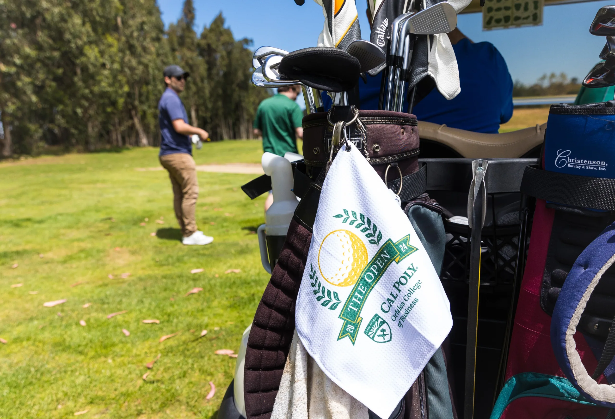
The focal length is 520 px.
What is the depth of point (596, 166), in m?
1.029
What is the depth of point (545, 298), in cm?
108.3
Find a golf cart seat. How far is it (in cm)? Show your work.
Position in the image: (478, 142)
Opposite edges: (421, 142), (541, 143)
Span in the image = √((541 - 421)² + (143 - 142)²) = 120 px
Real span ≈ 34.3 cm
Distance = focal length × real span / span in the image = 520 × 34.3 / 120 = 148.6 cm
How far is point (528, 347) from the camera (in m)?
1.107
